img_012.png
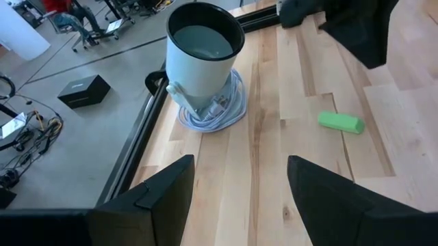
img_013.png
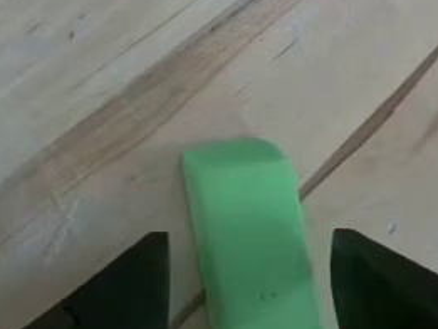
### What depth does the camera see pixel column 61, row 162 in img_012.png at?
2.15 m.

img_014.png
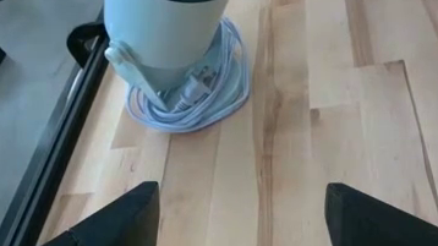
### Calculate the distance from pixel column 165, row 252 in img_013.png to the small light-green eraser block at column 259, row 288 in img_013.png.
0.02 m.

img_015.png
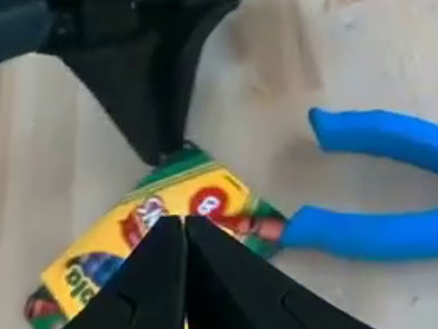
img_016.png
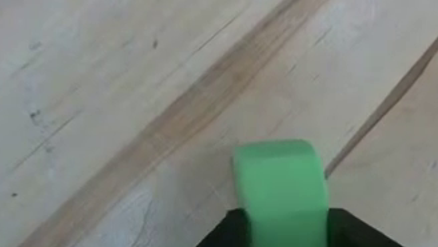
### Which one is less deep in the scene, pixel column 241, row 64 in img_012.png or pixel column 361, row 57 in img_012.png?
Pixel column 361, row 57 in img_012.png.

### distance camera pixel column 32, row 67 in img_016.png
0.12 m.

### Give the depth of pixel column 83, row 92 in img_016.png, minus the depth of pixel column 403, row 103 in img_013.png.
-0.02 m.

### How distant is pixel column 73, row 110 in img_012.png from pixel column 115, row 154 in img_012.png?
1.30 m.

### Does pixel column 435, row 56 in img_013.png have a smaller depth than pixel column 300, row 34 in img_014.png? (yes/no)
Yes.

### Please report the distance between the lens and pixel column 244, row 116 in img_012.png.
0.41 m.

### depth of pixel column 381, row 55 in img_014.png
0.39 m.

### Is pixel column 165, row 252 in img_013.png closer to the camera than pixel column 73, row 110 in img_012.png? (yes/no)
Yes.

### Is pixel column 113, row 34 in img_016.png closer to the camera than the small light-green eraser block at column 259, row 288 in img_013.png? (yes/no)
No.

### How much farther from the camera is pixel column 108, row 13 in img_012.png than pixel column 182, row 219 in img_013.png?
4.06 m.

